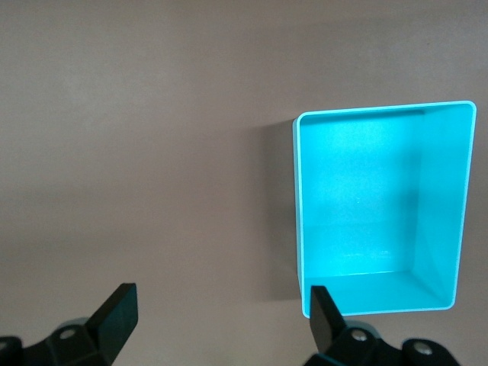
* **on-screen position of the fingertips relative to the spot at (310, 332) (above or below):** above
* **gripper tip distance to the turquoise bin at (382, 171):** 43.9 centimetres
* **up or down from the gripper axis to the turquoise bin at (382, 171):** up
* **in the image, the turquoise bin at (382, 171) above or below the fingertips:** above
